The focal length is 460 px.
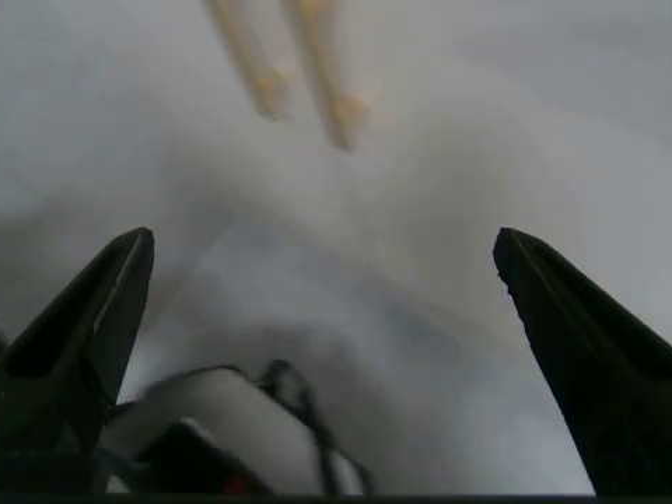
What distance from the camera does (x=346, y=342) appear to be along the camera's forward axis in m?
0.90

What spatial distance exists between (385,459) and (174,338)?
501mm

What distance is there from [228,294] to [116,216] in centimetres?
28.9

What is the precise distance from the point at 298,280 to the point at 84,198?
0.45 m

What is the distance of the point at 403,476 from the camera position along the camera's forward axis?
2.527ft

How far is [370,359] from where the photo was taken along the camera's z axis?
873 millimetres

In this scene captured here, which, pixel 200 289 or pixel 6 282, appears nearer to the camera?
pixel 6 282

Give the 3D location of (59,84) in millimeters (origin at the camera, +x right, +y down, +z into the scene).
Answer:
(-416, -253, 648)

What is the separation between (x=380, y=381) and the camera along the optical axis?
0.85 meters

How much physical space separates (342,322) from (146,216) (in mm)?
445

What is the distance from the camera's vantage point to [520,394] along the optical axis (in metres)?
0.81

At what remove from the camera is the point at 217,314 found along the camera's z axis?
3.195 ft

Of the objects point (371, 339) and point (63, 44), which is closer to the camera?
point (63, 44)

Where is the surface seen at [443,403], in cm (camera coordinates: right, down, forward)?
(18.4, 26.5, 81.6)

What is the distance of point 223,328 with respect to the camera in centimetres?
95.7

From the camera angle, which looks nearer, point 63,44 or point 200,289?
point 63,44

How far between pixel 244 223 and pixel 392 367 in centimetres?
47.9

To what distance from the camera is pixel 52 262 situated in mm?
770

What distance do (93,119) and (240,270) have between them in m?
0.44

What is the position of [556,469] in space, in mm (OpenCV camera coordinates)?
(340, 339, 741)

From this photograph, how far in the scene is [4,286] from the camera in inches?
28.69
